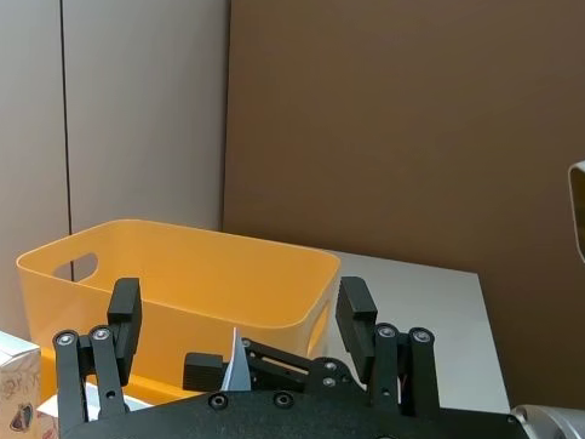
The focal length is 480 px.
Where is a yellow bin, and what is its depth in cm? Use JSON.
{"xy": [210, 283], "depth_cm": 60.0}
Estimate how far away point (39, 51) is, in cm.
51.0
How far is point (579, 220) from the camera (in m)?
0.160
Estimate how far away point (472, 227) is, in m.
0.804
